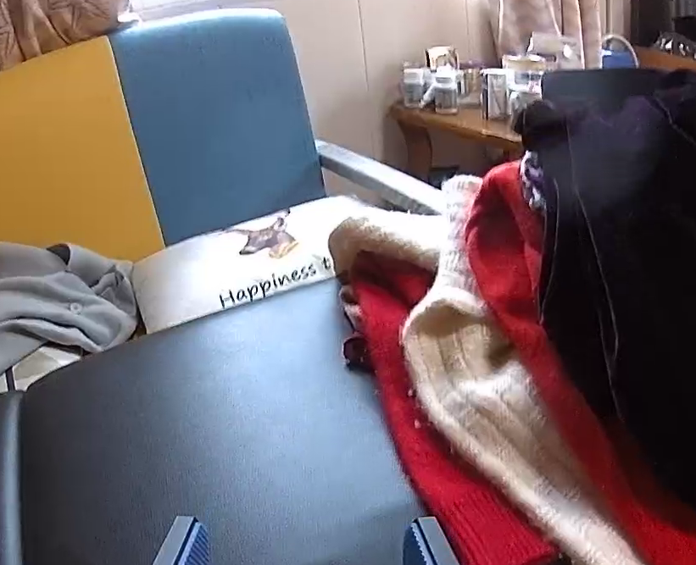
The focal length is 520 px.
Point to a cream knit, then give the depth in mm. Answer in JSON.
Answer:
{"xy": [494, 408], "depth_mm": 326}

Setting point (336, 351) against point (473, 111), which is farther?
point (473, 111)

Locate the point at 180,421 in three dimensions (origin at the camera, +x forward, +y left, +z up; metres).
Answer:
(0.403, 0.139, -0.113)

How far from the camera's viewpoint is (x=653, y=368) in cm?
27.6

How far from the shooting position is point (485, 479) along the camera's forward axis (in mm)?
317

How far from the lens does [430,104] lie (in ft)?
4.45

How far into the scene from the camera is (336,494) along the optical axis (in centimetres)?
32.8

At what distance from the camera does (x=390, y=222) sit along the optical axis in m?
0.47

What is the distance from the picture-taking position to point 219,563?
11.36 inches

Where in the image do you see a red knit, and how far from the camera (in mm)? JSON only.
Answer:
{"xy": [437, 447], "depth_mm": 345}

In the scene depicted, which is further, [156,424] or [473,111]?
[473,111]

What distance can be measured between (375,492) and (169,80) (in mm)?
887

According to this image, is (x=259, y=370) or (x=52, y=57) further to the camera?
(x=52, y=57)

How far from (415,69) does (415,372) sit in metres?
1.21

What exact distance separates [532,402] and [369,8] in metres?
1.34

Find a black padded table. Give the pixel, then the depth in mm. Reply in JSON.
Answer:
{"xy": [180, 442], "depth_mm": 383}

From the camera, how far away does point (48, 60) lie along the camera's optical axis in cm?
82.0

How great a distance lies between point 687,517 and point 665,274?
0.505ft

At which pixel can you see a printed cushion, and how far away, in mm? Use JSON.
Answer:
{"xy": [248, 273], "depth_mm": 761}

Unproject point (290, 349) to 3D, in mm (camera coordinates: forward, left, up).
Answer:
(465, 52, -61)

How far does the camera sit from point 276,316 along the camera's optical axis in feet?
1.68
